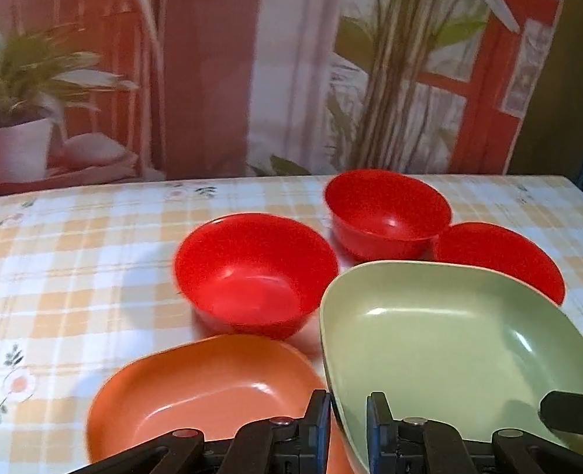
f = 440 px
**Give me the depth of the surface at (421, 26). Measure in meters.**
0.429

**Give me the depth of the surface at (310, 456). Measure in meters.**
0.090

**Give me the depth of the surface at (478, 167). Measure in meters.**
0.554

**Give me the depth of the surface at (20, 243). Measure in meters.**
0.357

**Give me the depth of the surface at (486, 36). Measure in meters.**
0.436

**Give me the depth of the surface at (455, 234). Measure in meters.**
0.365

